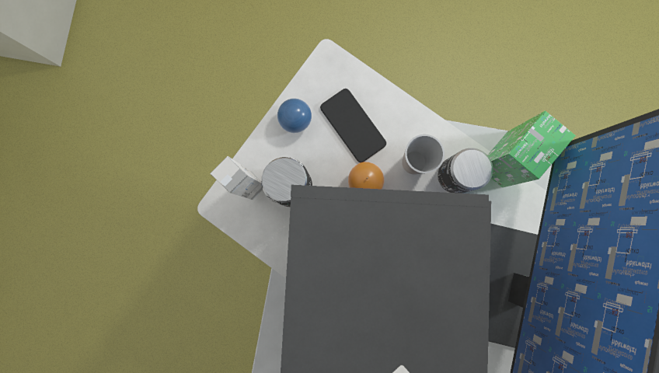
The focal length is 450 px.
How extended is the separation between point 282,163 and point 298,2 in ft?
3.378

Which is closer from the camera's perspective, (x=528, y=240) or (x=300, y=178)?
(x=300, y=178)

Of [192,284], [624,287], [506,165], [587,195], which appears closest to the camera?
[624,287]

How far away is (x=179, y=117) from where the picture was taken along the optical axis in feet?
5.152

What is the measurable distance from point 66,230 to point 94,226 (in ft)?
0.316

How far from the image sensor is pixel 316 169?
2.961ft

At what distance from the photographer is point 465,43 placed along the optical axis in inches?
62.10

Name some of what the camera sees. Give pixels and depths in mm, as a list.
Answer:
- phone (353, 125): 901 mm
- monitor (586, 261): 616 mm
- box (237, 179): 705 mm
- can (465, 171): 787 mm

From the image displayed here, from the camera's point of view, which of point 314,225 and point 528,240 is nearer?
point 314,225

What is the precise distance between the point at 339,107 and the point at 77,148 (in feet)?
3.645

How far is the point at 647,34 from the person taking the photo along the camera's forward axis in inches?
61.80

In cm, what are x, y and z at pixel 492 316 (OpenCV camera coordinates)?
(31.0, 24.8, 86.3)

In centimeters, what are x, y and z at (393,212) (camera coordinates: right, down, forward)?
(7.9, 3.2, 56.2)

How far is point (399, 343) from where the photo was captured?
1.800ft

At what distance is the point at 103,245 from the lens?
60.49 inches

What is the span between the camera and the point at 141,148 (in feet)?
5.128

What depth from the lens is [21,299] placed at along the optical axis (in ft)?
5.003

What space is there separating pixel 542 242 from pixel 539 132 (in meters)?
0.184
